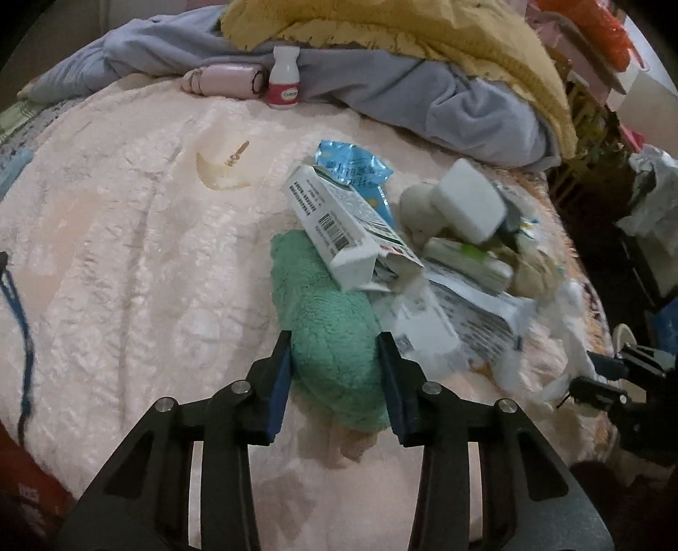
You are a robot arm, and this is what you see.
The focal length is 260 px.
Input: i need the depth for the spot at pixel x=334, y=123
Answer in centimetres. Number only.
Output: 32.8
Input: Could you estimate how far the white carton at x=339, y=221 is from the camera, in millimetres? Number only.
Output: 141
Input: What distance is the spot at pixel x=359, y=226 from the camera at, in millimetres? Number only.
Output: 137
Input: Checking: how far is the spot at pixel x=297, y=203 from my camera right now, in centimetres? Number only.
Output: 16.1
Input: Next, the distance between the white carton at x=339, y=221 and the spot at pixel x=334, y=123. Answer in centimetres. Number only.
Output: 26.5
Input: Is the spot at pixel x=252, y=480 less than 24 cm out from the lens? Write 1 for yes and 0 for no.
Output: 1
